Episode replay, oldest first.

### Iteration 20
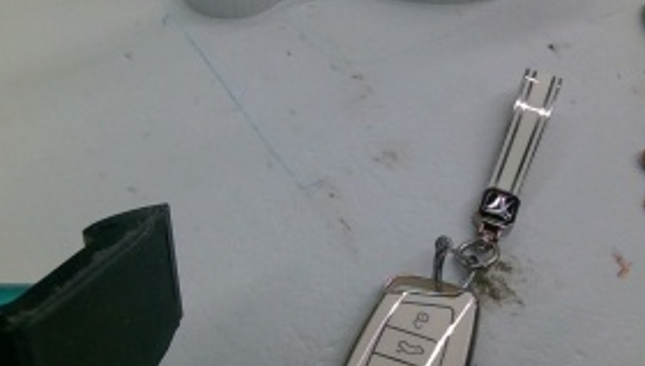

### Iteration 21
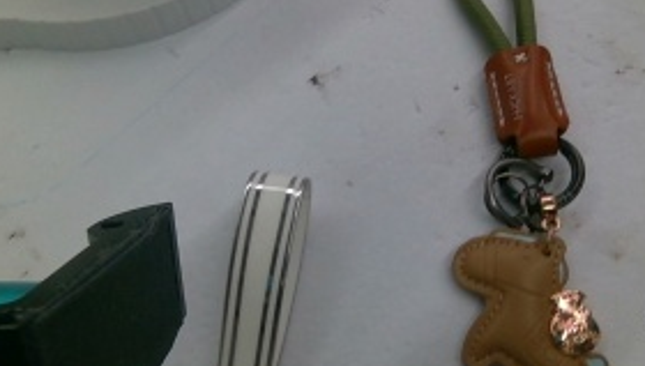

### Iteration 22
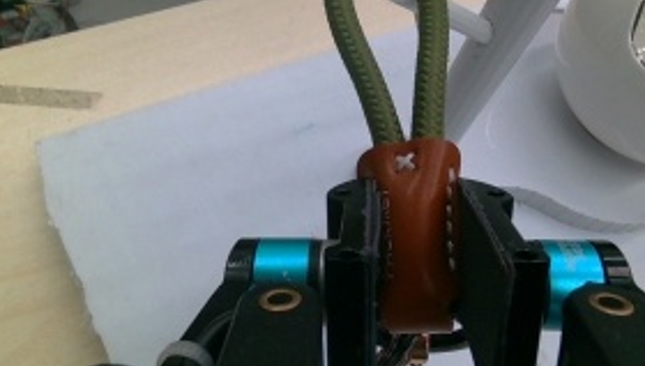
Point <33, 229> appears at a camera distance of twenty-seven centimetres.
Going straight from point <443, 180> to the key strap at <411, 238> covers one centimetre.
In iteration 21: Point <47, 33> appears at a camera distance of twenty centimetres.
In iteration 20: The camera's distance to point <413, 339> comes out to sixteen centimetres.
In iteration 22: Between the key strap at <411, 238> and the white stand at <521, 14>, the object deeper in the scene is the white stand.
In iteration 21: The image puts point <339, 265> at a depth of sixteen centimetres.
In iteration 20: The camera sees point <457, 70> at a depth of twenty-six centimetres.
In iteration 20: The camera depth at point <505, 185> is twenty-one centimetres.
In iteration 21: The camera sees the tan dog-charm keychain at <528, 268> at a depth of fifteen centimetres.
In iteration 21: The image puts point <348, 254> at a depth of sixteen centimetres.
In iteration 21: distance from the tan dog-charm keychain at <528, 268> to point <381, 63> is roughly nine centimetres
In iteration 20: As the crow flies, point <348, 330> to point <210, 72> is fifteen centimetres.
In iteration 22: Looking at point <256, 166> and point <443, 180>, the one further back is point <256, 166>.
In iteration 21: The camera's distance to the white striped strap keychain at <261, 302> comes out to fourteen centimetres.
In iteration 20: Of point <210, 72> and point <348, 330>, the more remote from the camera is point <210, 72>.
